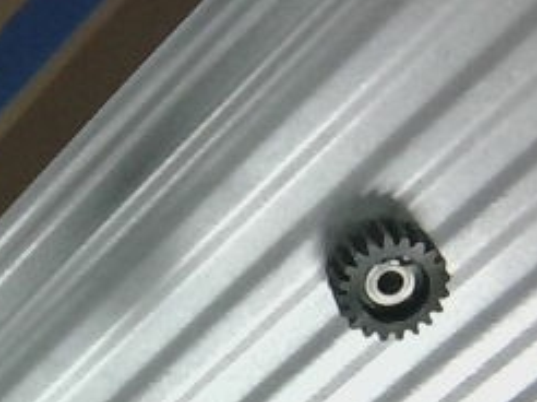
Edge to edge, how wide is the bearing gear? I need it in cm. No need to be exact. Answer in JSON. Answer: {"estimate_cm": 2}
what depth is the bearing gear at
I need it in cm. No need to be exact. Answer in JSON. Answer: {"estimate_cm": 19}
